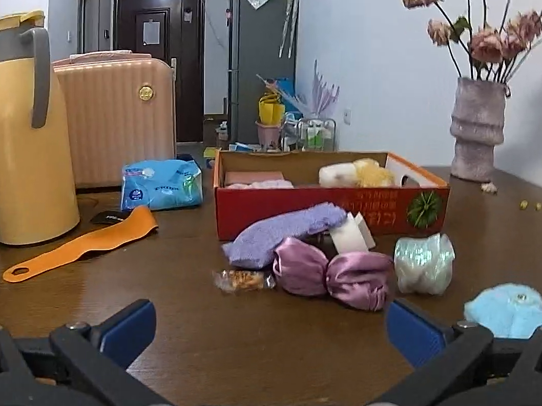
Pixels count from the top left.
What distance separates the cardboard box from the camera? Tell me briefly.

Roughly 50.0 centimeters.

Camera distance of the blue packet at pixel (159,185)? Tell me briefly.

Roughly 57.2 centimeters.

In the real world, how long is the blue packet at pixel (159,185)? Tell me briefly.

About 12.4 centimeters, I think.

